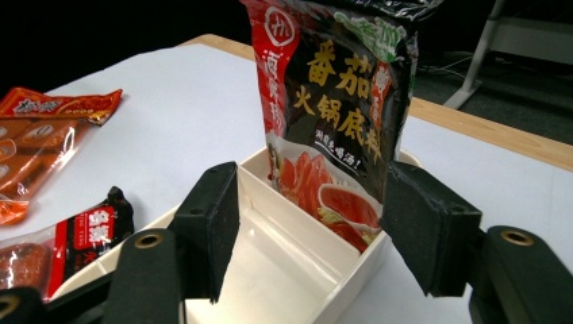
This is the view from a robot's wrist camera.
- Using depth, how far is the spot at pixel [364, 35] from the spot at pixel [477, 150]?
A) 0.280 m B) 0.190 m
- A
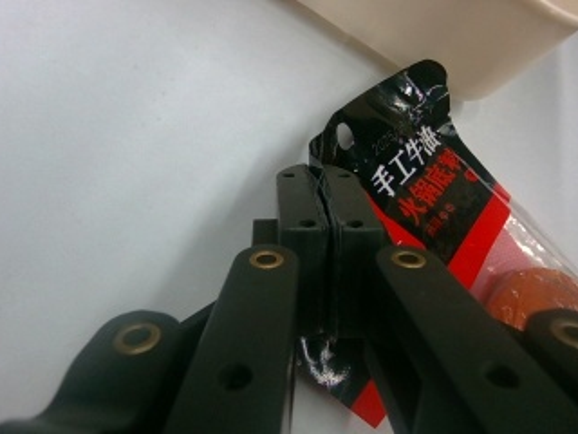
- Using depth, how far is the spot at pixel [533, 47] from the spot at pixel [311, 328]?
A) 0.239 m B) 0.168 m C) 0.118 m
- C
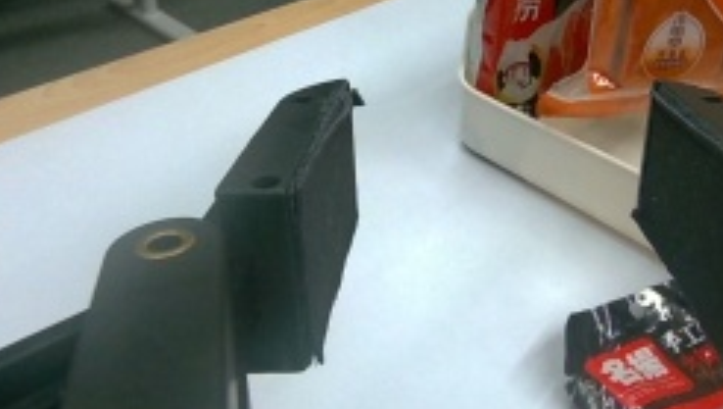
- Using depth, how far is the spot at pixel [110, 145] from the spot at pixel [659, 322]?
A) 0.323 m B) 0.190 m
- A
